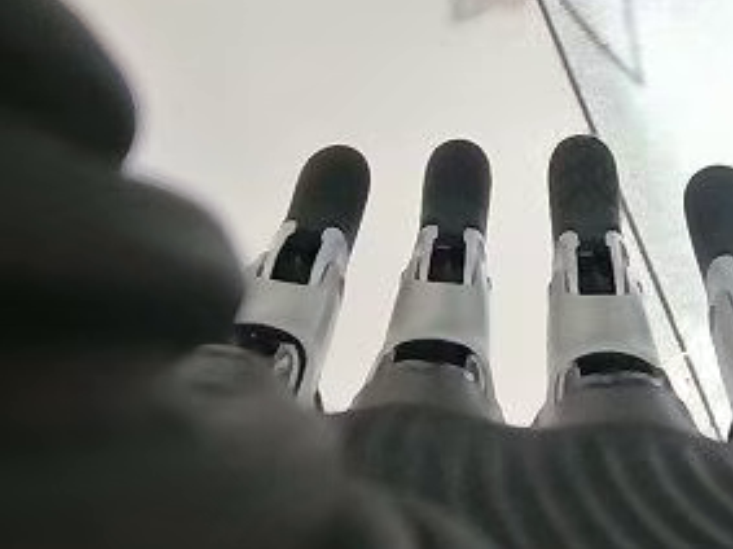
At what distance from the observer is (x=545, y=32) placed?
0.487m

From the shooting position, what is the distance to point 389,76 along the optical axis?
290 mm

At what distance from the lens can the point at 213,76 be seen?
0.683ft

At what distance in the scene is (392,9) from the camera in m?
0.307

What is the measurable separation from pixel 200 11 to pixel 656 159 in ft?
1.285

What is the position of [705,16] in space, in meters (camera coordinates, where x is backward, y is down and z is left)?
(-0.476, -0.171, -0.226)

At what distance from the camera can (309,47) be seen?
249mm

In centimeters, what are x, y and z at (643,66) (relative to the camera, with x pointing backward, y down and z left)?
(-49.7, -14.2, -18.9)

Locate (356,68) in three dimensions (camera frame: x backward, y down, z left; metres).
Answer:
(-0.269, -0.073, 0.004)

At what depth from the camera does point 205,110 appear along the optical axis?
0.203m

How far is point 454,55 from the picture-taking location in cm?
35.1

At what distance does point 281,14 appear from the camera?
0.241 meters

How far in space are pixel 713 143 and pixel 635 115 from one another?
0.185 ft

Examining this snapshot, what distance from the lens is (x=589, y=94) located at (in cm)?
51.1
